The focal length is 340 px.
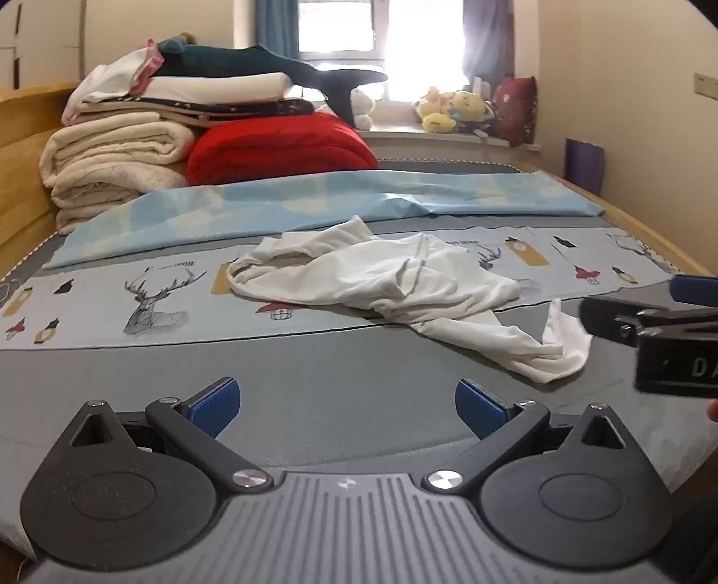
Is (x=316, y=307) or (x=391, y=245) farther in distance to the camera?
(x=391, y=245)

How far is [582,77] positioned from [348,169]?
1.339 m

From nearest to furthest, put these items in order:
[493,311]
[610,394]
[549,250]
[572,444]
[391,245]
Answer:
[572,444]
[610,394]
[493,311]
[391,245]
[549,250]

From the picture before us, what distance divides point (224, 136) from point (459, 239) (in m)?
0.691

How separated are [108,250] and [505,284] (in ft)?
2.973

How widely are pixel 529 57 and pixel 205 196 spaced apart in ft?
5.485

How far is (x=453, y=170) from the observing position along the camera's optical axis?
4.114 feet

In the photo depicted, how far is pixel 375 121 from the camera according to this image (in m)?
1.534

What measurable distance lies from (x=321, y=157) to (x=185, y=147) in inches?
16.69

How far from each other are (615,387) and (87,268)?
3.567 feet

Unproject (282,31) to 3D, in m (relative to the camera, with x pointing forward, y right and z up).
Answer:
(1.438, -0.404, 1.572)

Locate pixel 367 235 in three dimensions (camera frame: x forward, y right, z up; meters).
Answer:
(0.634, 0.031, 0.129)

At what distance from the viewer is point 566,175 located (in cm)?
121.9

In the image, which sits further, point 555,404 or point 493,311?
point 493,311

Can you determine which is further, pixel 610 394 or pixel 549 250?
pixel 549 250

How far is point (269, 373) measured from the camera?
0.390 metres

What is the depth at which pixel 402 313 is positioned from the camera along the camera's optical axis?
17.62 inches

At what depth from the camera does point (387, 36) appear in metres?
1.726

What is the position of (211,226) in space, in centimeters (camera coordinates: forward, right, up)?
(75.7, -34.5, 18.8)

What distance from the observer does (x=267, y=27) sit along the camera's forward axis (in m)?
1.395

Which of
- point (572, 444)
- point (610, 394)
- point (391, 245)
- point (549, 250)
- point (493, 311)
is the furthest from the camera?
point (549, 250)

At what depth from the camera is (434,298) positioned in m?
0.446

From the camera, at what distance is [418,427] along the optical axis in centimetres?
32.1
